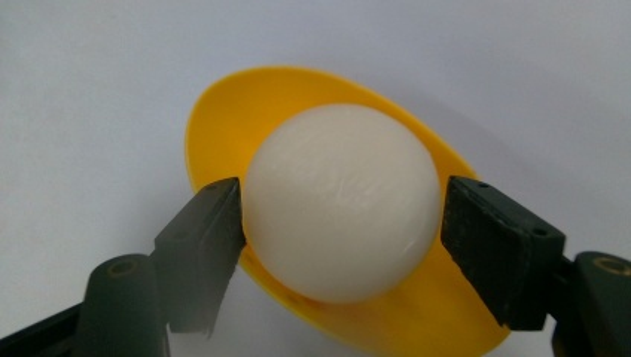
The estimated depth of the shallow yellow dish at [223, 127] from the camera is 13 cm.
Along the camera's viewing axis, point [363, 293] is 10 cm out.
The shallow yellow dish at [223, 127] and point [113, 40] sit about 14 cm from each other.
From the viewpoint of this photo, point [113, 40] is 21 cm away.
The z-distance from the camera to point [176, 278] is 7 cm.
